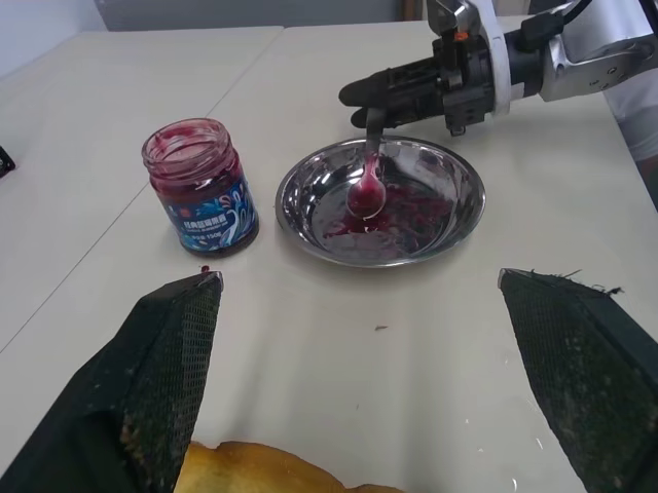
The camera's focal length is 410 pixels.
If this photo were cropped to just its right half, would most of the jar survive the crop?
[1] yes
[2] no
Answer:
2
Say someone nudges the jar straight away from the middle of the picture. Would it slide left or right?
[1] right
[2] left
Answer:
2
